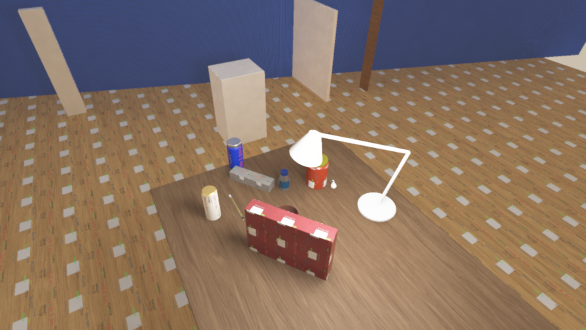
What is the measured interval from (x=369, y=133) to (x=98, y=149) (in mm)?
2190

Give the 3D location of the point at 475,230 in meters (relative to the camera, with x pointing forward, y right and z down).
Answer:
(2.015, 1.119, 0.402)

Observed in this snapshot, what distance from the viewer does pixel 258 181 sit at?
4.337ft

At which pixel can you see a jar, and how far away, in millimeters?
[235, 152], 1366 millimeters

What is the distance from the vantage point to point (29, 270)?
5.701 feet

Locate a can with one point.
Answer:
[210, 202]

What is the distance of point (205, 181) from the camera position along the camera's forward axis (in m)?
1.372

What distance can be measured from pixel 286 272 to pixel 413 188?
5.007 feet

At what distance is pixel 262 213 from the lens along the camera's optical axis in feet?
3.217

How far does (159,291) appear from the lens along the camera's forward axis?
1666 millimetres

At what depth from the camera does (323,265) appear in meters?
0.989

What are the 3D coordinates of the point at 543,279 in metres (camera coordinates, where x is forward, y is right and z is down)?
(1.768, 1.347, 0.613)

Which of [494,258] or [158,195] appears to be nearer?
[158,195]

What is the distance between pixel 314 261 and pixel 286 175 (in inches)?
15.77

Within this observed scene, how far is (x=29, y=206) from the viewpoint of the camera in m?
2.086

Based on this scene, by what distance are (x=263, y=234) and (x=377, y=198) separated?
505 millimetres

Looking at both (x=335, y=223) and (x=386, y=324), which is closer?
(x=386, y=324)

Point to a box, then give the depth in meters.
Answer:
(252, 179), 1.333 meters

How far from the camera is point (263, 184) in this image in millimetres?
1315

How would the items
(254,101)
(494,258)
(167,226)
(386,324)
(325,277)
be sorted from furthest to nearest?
(254,101)
(494,258)
(167,226)
(325,277)
(386,324)
